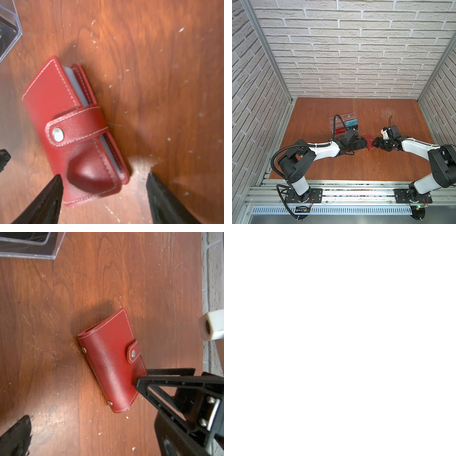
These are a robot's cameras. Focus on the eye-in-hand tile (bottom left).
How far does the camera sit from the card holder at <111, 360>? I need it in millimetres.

Approx. 141 mm.

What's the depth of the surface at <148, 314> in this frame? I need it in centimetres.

Approx. 25.5 cm.

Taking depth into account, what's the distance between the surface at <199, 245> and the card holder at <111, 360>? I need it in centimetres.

Approx. 58.3 cm.

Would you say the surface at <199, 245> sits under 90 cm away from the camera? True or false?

True.

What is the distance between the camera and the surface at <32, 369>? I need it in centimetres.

Approx. 10.5 cm.

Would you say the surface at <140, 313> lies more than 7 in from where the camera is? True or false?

True.

